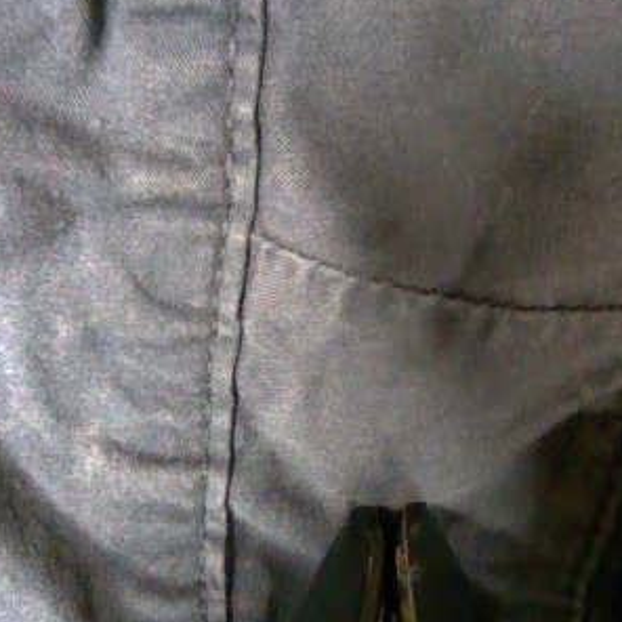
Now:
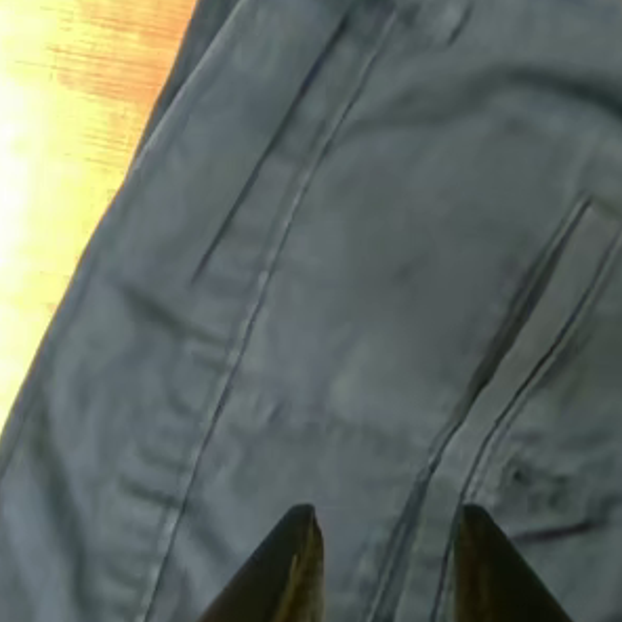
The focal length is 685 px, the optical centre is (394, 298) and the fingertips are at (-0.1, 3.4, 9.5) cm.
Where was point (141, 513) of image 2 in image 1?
[163, 486]
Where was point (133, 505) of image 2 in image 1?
[145, 478]
